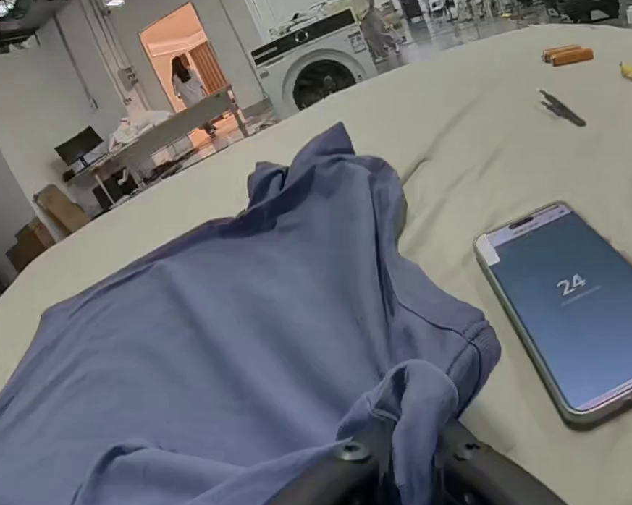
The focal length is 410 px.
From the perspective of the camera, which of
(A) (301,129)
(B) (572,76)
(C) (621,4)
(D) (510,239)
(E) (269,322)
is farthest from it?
(C) (621,4)

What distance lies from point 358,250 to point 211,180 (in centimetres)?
68.0

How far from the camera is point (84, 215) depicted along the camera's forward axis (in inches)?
222.46

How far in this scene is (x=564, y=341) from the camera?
16.4cm

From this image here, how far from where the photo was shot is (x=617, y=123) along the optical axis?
30.7 centimetres

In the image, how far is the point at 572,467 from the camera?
0.410 ft

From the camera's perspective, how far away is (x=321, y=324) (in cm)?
26.0

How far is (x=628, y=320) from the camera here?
15.1cm

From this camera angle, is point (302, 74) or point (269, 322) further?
point (302, 74)

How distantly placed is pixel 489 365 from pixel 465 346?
20mm

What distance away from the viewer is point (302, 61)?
2.050 meters

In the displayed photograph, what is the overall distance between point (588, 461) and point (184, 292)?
0.291 m

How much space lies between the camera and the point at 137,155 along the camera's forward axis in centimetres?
232.2

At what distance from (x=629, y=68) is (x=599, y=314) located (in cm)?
43.4

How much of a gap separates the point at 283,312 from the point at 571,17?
5.006 meters

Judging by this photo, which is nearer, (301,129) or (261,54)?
(301,129)

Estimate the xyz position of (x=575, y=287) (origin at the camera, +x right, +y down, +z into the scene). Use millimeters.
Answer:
(133, 19, 184)

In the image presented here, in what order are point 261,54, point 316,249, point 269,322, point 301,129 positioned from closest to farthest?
point 269,322 → point 316,249 → point 301,129 → point 261,54

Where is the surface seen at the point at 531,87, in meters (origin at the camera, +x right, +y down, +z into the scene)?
(0.295, -0.240, 0.496)

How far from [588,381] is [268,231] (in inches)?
13.53

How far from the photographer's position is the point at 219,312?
0.286m

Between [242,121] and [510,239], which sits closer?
[510,239]

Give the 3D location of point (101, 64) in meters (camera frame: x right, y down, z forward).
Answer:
(-3.752, -3.024, 5.987)
